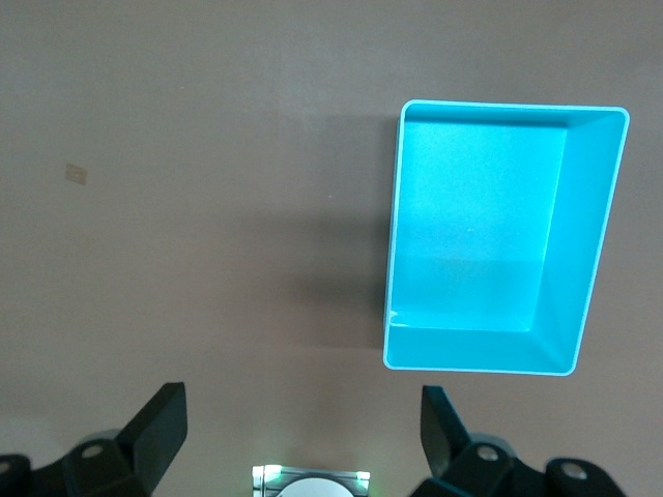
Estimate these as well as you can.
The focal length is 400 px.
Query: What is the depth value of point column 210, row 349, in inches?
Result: 24.3 inches.
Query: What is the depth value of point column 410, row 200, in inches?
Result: 21.6 inches.
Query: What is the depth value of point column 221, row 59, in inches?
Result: 20.0 inches.
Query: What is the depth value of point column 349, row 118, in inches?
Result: 20.5 inches.
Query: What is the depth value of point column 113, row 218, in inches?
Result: 22.3 inches.
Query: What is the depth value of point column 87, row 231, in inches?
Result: 22.5 inches.
